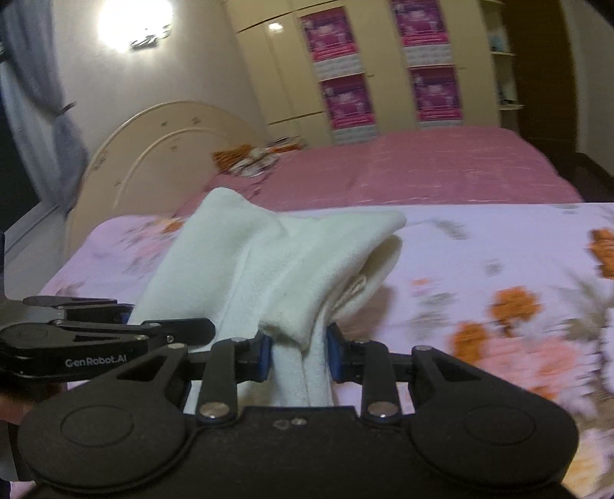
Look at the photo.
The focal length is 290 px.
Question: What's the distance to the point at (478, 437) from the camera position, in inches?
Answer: 1.6 in, roughly.

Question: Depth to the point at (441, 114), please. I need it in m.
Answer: The depth is 1.861 m.

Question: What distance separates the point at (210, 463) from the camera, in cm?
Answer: The point at (210, 463) sits about 4.0 cm away.

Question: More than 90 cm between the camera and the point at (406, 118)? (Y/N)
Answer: Y

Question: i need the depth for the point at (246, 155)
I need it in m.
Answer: I'd say 1.788 m.

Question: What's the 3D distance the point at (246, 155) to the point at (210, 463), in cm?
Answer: ~193.2 cm

